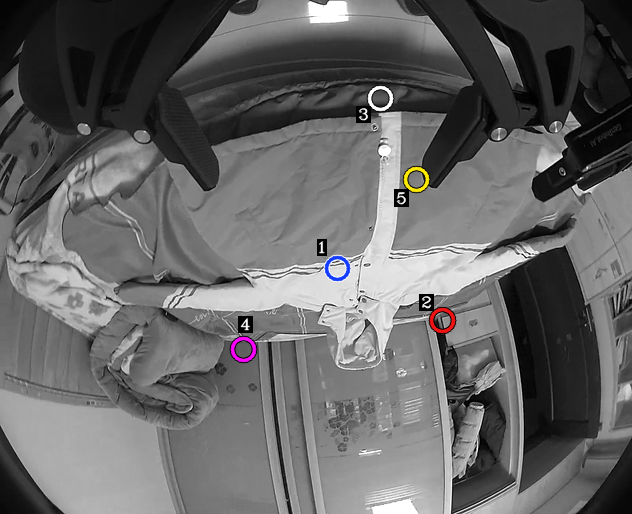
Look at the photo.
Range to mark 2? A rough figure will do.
Roughly 136 cm.
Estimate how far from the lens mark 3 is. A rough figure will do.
25 cm, roughly.
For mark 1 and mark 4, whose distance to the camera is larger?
Mark 4.
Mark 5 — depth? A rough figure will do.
Depth: 31 cm.
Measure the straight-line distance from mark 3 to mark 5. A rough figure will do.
It's about 12 cm.
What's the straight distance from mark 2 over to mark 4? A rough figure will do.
That's roughly 124 cm.
